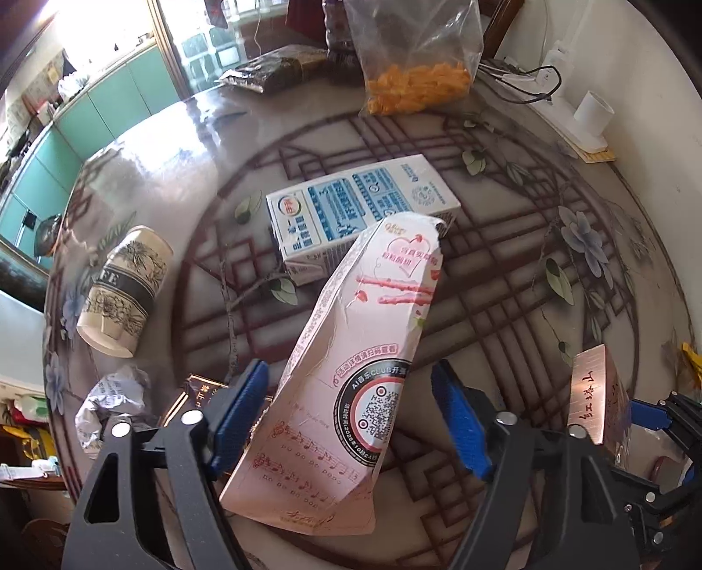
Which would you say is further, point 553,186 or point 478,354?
point 553,186

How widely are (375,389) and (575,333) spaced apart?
18.4 cm

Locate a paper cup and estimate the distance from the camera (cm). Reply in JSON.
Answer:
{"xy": [125, 290], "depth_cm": 13.3}

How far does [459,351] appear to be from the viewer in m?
0.157

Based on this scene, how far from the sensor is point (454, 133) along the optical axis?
0.764ft

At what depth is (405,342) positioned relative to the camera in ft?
0.302

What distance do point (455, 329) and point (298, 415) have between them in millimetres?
112

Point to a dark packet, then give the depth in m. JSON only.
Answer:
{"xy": [275, 70], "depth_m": 0.236}

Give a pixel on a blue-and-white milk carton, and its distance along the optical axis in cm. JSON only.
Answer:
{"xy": [359, 211], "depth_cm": 14.7}

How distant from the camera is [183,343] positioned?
0.518ft

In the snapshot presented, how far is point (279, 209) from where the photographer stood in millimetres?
148

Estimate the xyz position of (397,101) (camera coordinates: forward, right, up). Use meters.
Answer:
(0.225, 0.048, 0.202)

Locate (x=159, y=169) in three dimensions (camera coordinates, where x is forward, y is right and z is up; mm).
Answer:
(221, -215, 141)

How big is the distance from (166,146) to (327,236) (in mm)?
282

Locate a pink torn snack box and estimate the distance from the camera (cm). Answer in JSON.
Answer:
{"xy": [351, 373], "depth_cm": 9.6}

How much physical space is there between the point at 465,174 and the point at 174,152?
0.314 meters

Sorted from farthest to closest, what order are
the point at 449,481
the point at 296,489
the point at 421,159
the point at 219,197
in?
the point at 219,197, the point at 421,159, the point at 449,481, the point at 296,489

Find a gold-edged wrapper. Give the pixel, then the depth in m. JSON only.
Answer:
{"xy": [192, 394], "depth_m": 0.127}

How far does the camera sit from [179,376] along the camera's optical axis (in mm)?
150

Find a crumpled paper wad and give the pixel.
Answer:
(113, 399)

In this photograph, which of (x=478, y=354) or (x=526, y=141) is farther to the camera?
(x=526, y=141)

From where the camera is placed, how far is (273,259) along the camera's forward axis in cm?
17.9

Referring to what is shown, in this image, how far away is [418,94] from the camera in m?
0.221
